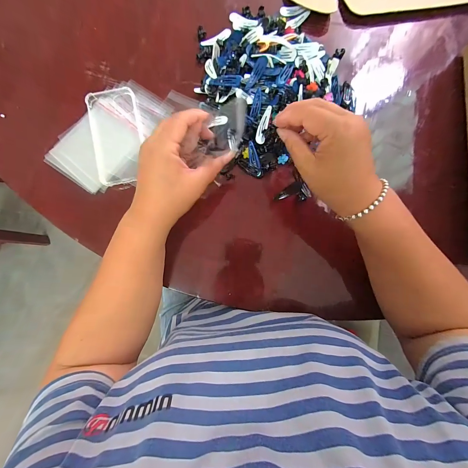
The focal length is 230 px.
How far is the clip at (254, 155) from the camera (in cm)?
32.6
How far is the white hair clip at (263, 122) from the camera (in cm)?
31.5
